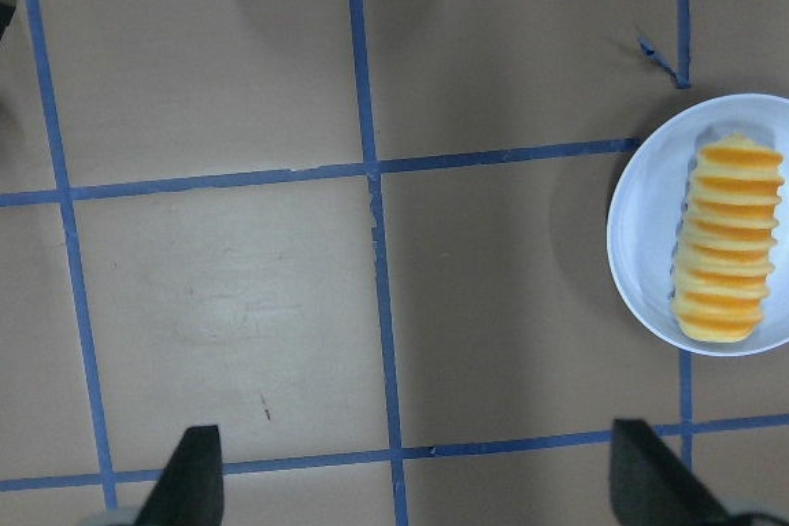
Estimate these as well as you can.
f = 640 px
From the hand's current position, the plate located at (x=649, y=192) is to the right.
The fingertips would draw level with the plate located at (x=649, y=192) after a forward move of 13.2 in.
The up/down offset of the plate located at (x=649, y=192) from the tool axis, in the gripper frame, is 1.3 in up.
